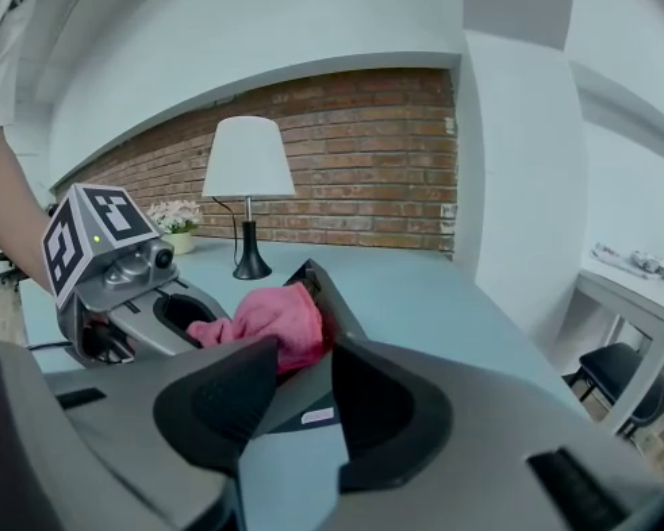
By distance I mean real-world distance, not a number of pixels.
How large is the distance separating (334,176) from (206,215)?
25.93 inches

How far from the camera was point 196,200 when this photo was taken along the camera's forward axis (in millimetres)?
852

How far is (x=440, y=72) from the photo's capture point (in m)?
0.498

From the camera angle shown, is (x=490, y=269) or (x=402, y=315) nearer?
(x=402, y=315)

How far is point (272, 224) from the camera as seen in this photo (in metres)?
0.810

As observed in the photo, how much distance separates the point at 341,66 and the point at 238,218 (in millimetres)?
737

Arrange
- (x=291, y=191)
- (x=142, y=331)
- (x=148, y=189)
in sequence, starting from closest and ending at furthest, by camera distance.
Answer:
(x=142, y=331) → (x=291, y=191) → (x=148, y=189)

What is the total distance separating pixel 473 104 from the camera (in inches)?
16.54

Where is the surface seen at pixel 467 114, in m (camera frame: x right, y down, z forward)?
(0.440, -0.448, 0.474)

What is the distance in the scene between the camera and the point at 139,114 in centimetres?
62.0

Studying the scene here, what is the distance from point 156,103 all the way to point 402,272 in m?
1.321

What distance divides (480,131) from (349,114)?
44.1 centimetres

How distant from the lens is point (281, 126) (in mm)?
671

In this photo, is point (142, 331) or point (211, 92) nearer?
point (142, 331)

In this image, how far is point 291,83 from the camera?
0.601 metres

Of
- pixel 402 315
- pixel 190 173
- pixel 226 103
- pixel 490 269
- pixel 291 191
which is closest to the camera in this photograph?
pixel 402 315

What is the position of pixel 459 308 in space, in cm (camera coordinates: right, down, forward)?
(23.9, 8.6, 36.0)

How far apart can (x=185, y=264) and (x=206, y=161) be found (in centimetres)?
57.8

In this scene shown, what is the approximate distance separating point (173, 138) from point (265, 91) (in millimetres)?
607

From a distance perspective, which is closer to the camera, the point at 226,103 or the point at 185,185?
the point at 226,103

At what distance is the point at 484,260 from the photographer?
0.516m

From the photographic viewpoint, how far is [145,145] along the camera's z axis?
81.5 cm

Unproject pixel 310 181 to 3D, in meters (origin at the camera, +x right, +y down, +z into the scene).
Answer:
(-0.079, -0.318, 0.725)
